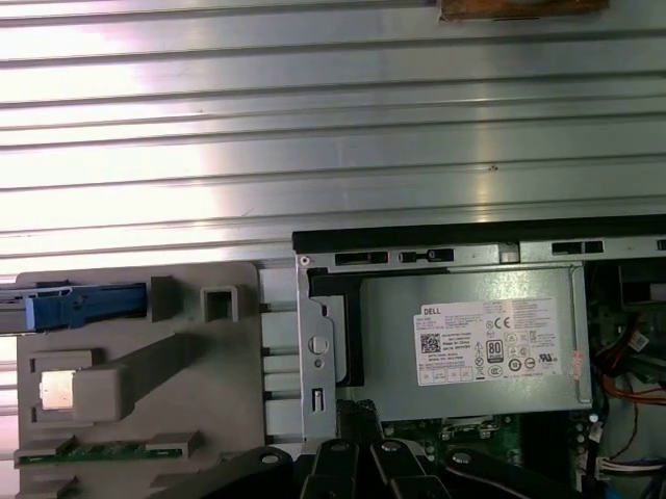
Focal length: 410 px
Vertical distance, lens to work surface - 37 cm
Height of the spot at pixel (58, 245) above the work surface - 0 cm
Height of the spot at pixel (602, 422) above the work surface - 3 cm
